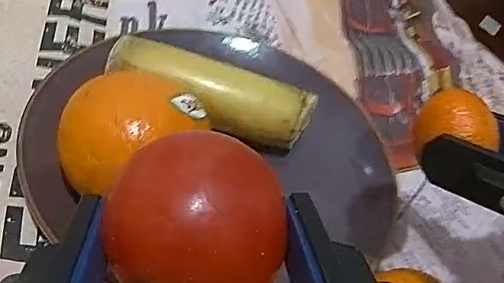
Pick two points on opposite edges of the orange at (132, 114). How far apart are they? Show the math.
Real span ≈ 6.0 cm
Edges: (60, 162), (180, 83)
Span in pixels = √((180 − 60)² + (162 − 83)²) = 144 px
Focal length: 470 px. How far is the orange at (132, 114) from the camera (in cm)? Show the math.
Depth = focal length × real span ÷ span in pixels = 470 × 6.0 ÷ 144 = 19.6 cm
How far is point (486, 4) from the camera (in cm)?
173.1
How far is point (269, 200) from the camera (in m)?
0.10
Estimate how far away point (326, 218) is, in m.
0.22
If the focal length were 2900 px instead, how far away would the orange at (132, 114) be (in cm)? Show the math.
Depth = focal length × real span ÷ span in pixels = 2900 × 6.0 ÷ 144 = 120.8 cm
